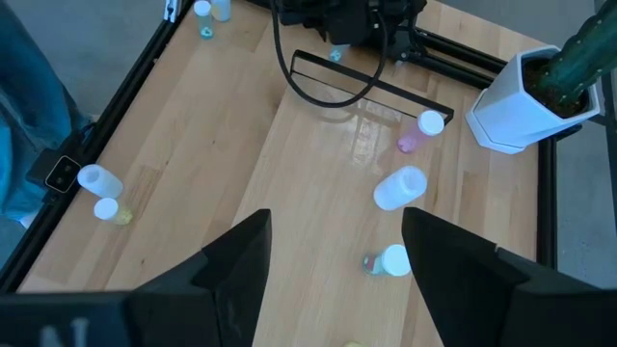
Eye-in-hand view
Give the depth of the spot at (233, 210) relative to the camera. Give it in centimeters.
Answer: 46.5 cm
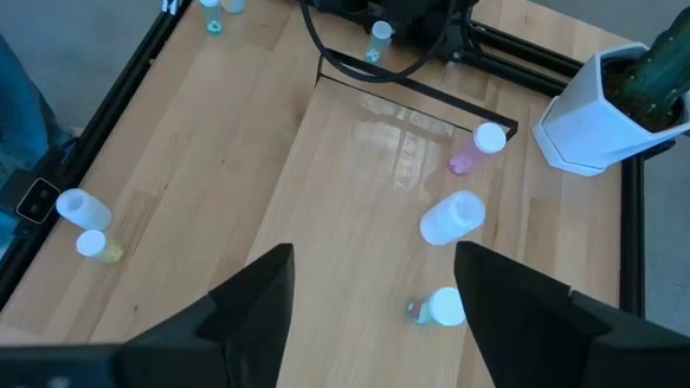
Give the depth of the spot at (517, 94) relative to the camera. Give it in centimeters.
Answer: 62.6 cm
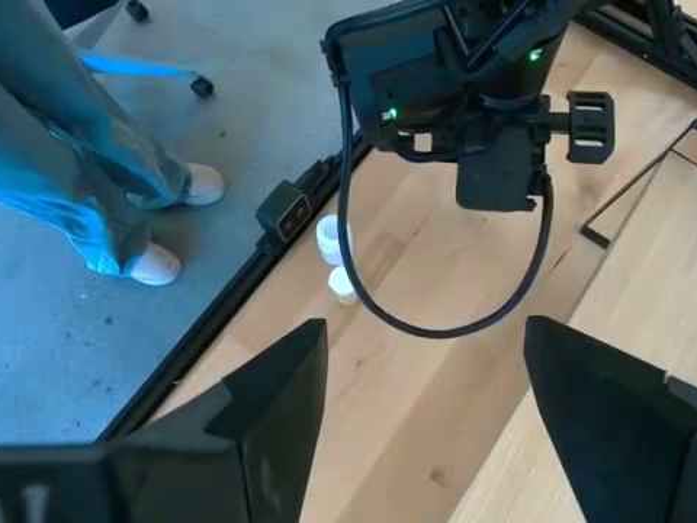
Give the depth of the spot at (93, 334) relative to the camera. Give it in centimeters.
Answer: 131.4 cm
